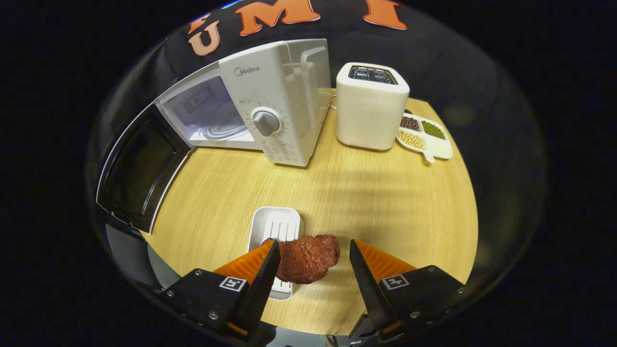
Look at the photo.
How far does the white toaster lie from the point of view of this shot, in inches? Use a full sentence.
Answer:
The distance between the lens and the white toaster is 8.8 inches.
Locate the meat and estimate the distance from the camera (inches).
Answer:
<308, 258>, 5.5 inches
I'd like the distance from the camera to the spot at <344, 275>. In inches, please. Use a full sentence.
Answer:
Measured from the camera, the spot at <344, 275> is 7.7 inches away.
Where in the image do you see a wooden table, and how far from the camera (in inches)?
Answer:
<386, 206>, 9.8 inches
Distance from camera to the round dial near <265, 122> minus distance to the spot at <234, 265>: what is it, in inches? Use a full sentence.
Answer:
How much farther the round dial near <265, 122> is than the spot at <234, 265> from the camera: 3.9 inches.
